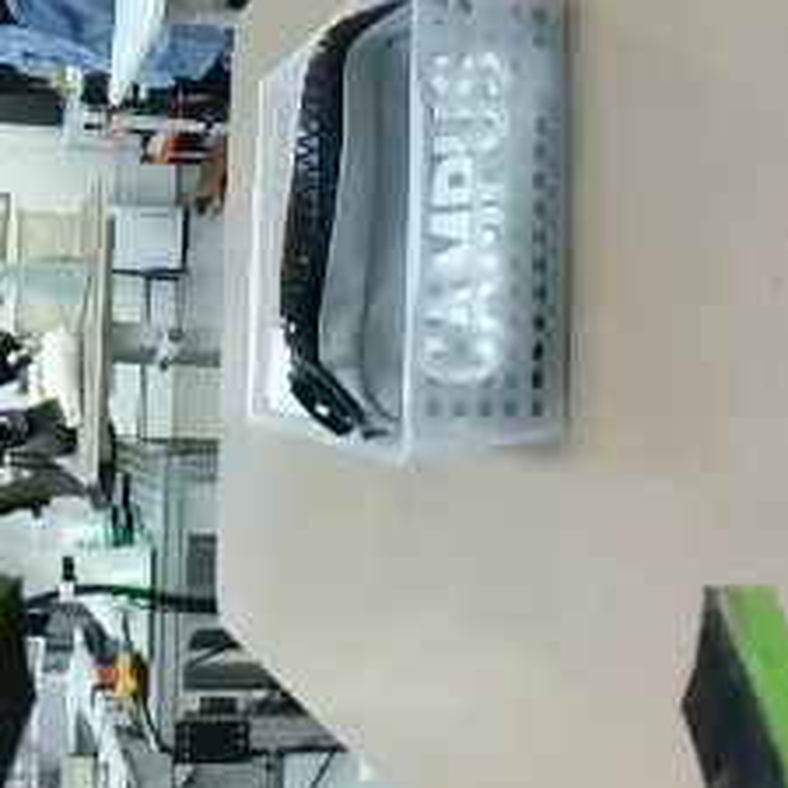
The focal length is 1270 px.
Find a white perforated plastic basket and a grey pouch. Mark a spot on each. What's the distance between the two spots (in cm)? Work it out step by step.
White perforated plastic basket: pixel (485, 271), depth ≈ 51.7 cm
Grey pouch: pixel (344, 243), depth ≈ 54.7 cm
Offset across the image ≈ 5.7 cm
Depth offset = 54.7 - 51.7 = 3.0 cm
Total distance = sqrt(offset across the image^2 + depth offset^2) = sqrt(5.7^2 + 3.0^2) = 6.4 cm
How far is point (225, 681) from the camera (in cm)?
244.9
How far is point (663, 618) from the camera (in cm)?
42.7
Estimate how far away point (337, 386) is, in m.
0.52
